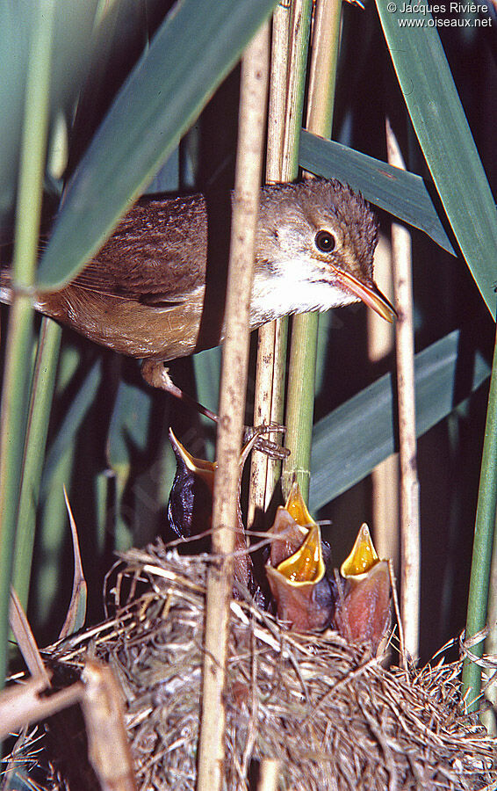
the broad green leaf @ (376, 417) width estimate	15 millimeters.
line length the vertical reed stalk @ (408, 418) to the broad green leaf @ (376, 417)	12 millimeters.
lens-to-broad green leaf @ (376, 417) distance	227 millimeters.
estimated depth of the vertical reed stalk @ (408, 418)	216 millimeters.
